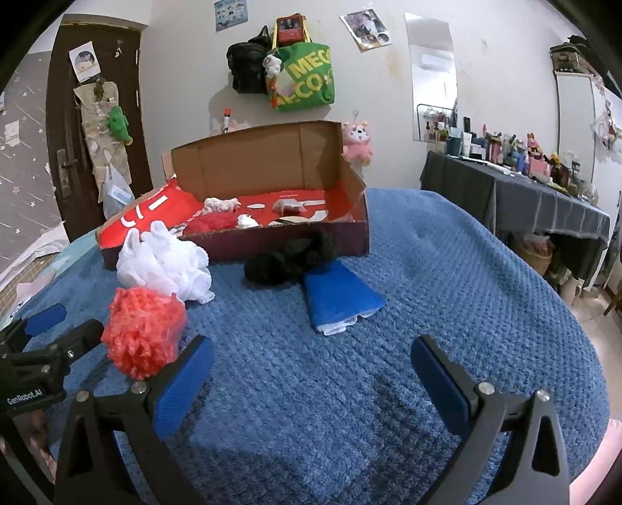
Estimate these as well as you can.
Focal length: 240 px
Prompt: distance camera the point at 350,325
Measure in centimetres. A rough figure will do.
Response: 16

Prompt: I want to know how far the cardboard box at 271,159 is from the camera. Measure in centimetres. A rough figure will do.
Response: 42

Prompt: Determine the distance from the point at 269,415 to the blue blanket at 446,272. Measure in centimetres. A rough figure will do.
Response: 20

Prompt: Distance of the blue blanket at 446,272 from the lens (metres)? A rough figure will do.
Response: 0.21

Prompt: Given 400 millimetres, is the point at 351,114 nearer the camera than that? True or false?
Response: false

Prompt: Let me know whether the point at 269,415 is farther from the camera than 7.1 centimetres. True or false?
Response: true

